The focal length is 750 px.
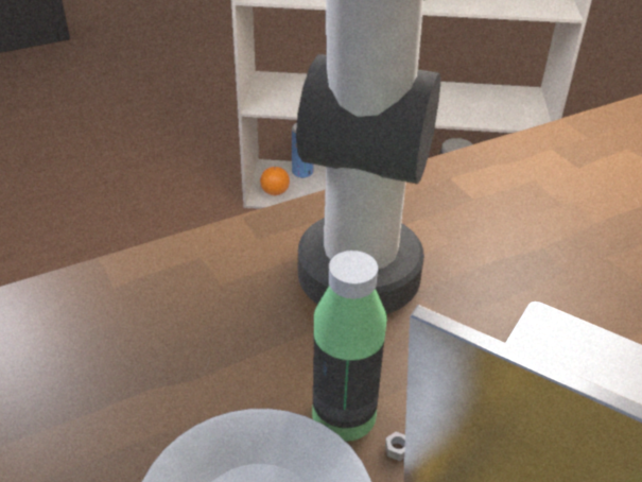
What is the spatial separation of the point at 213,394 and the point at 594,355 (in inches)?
11.78

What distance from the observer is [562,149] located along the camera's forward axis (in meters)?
0.84

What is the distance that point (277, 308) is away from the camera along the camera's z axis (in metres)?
0.64

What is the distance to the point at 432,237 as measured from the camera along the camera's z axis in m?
0.72

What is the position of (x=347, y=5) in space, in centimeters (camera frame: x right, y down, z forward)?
(1.7, -14.9, 47.2)

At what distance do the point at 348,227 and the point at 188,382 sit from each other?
174 mm

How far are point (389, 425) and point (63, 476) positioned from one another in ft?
0.76

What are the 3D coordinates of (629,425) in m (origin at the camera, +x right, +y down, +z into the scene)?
(0.124, 0.074, 0.303)

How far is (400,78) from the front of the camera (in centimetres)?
51.1

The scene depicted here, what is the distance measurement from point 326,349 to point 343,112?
169 mm

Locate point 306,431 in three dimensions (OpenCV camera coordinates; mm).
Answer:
(-10, 133, 526)

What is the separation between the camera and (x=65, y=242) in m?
1.65

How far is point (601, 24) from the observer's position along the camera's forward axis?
258.7cm

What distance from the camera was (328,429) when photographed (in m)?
0.52

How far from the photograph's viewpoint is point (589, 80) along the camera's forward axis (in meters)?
2.28

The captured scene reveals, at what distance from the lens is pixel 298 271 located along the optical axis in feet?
2.15
